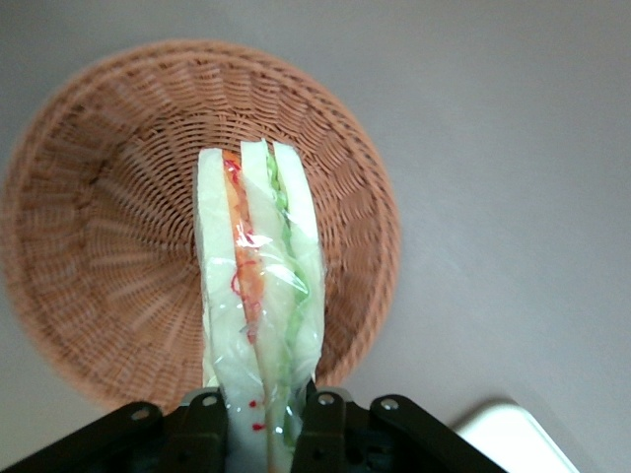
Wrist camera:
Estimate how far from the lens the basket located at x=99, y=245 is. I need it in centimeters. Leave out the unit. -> 31.5
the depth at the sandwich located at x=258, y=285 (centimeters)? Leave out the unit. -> 12.7
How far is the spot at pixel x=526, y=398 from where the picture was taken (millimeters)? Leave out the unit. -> 362
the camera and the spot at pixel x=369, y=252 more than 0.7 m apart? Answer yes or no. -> no
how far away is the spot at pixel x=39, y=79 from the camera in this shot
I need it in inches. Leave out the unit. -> 12.1
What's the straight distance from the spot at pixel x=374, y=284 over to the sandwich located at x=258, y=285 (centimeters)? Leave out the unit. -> 17.8
